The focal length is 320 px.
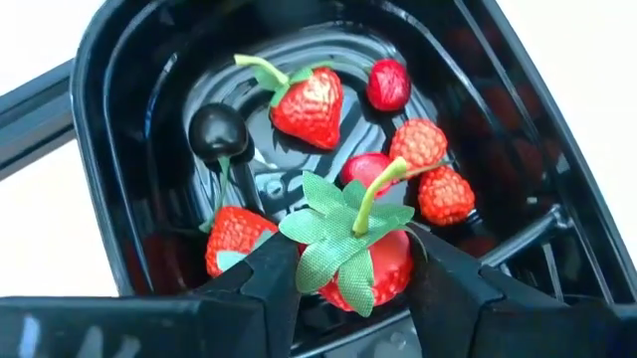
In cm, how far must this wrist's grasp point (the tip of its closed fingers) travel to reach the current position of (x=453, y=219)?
5.4

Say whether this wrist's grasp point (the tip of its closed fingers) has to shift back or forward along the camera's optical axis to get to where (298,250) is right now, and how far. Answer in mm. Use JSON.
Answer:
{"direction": "back", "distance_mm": 24}

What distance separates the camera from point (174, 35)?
0.124 meters

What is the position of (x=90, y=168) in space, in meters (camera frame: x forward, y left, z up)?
(0.097, 0.070, 0.004)

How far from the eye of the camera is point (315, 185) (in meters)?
0.097

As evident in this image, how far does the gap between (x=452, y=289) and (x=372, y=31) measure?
12.5cm

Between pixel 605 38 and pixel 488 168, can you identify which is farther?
pixel 605 38

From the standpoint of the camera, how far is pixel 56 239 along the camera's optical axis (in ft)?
0.453

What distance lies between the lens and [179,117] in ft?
0.453

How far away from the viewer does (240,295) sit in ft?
0.201

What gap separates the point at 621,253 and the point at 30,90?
0.229m

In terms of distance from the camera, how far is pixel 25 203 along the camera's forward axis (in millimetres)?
139

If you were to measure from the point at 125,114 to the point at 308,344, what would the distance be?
0.104 m

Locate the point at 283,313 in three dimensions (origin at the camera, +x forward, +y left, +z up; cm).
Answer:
(7.1, 0.8, -2.9)

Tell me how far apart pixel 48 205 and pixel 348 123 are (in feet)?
0.453

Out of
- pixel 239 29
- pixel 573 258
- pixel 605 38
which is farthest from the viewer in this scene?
pixel 605 38

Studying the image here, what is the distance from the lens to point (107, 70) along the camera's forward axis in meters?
0.108

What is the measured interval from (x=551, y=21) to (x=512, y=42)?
8.6 cm

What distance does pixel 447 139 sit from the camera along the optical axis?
0.480ft

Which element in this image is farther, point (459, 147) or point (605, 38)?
point (605, 38)

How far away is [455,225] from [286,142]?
8.4 cm

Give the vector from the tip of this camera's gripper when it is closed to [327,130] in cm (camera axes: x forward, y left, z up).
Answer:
(2.8, 0.7, 4.1)

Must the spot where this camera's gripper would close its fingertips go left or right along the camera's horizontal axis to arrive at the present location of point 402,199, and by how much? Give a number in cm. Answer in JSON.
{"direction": "right", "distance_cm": 2.6}

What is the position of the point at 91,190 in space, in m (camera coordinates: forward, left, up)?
(0.097, 0.070, -0.002)

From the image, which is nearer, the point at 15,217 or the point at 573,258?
the point at 573,258

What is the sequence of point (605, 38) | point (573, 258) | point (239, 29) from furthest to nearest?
1. point (605, 38)
2. point (239, 29)
3. point (573, 258)

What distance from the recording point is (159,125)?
131 millimetres
